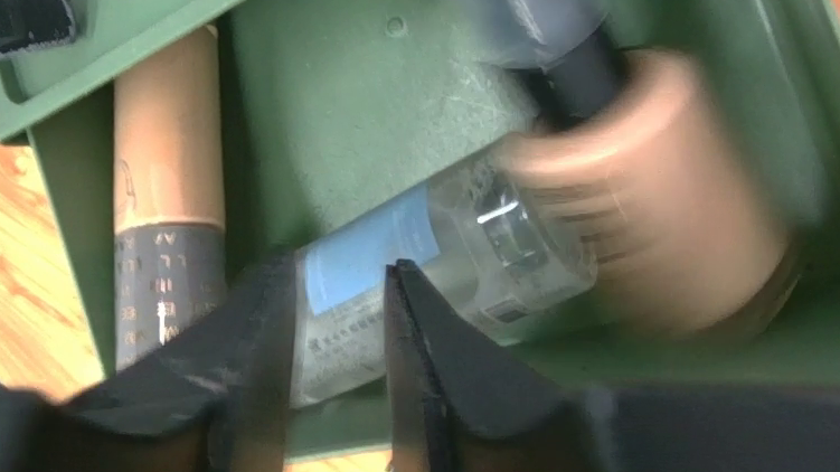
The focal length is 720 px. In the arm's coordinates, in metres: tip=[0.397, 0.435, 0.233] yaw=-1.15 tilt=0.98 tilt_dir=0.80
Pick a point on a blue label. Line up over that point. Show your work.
Blue label: pixel (387, 237)
Where the gripper would land: (565, 224)
Gap right in the picture ≈ -0.003 m
Gap up in the picture ≈ 0.006 m
Picture right, in the arm's axes = (cos(yaw), sin(yaw)) = (cos(-1.15), sin(-1.15)) = (0.408, -0.913)
Picture up, in the arm's axes = (-sin(yaw), cos(yaw)) = (0.913, 0.408)
Move = gap right · picture right + gap up · picture up = -0.003 · (0.408, -0.913) + 0.006 · (0.913, 0.408) = (0.004, 0.005) m
Goal = tip + move = (0.397, 0.435) + (0.004, 0.005) = (0.401, 0.440) m
Length of the move = √(0.004² + 0.005²) = 0.006 m
Lined up already (within 0.02 m)? 0.006 < 0.02, so yes
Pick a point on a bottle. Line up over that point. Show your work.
Bottle: pixel (507, 265)
Where the gripper would land: (565, 224)
Gap right in the picture ≈ 0.026 m (measured parallel to the ground, though from here the point appears left of the landing spot)
Gap up in the picture ≈ -0.001 m
Picture right, in the arm's axes = (cos(yaw), sin(yaw)) = (cos(-1.15), sin(-1.15)) = (0.408, -0.913)
Picture up, in the arm's axes = (-sin(yaw), cos(yaw)) = (0.913, 0.408)
Move = gap right · picture right + gap up · picture up = 0.026 · (0.408, -0.913) + (-0.001) · (0.913, 0.408) = (0.010, -0.024) m
Goal = tip + move = (0.397, 0.435) + (0.010, -0.024) = (0.407, 0.411) m
Length of the move = √(0.010² + (-0.024)²) = 0.026 m
Lined up already (within 0.02 m)? 0.026 ≥ 0.02, so no
